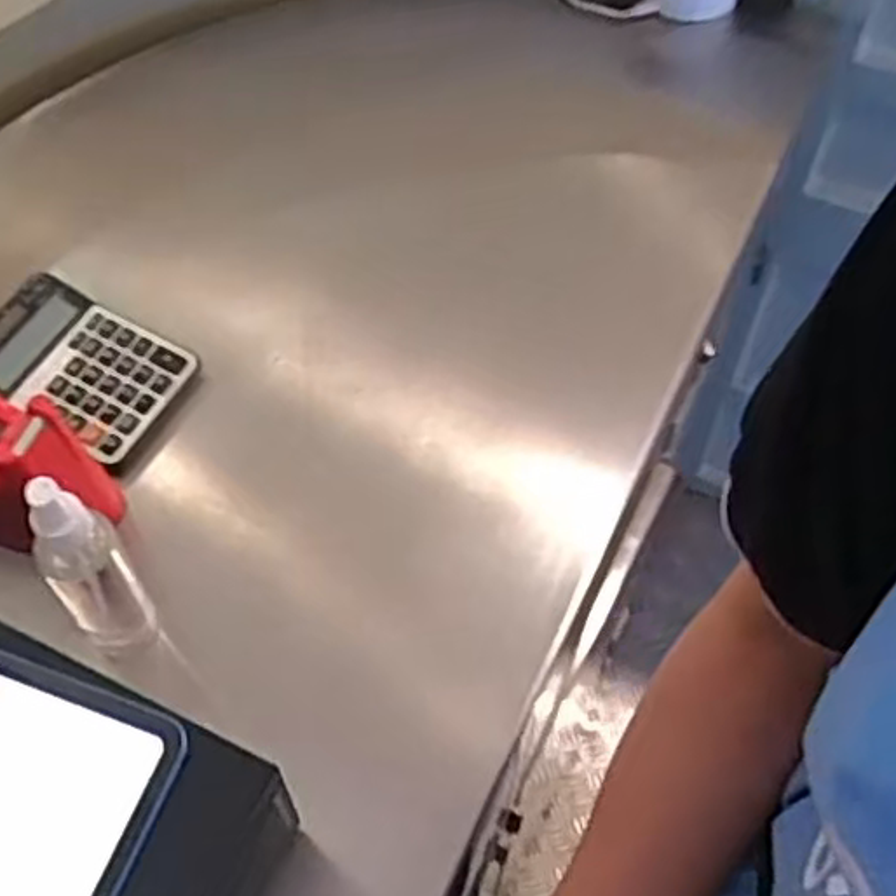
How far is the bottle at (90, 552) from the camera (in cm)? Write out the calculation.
Edge pixels: (39, 477), (127, 648)
Physical size ~ 10.3 cm
Size in pixels = sqrt((127 - 39)**2 + (648 - 477)**2) = 192 px
Focal length ~ 1080 px
Distance = focal length * physical size / size in pixels = 1080 * 10.3 / 192 = 57.9 cm
